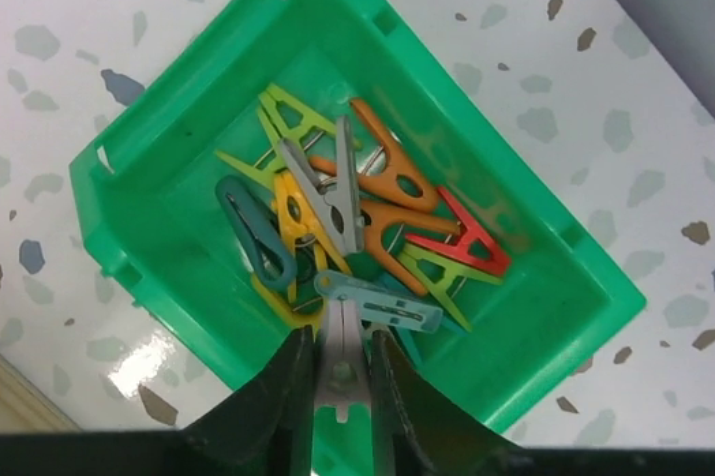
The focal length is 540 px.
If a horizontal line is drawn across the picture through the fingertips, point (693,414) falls below it.
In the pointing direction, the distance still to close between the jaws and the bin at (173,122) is 9.2 cm.
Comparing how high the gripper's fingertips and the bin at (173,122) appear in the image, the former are lower.
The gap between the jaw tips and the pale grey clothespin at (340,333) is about 2.1 cm.
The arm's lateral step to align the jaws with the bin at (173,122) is 6.4 cm to the left.
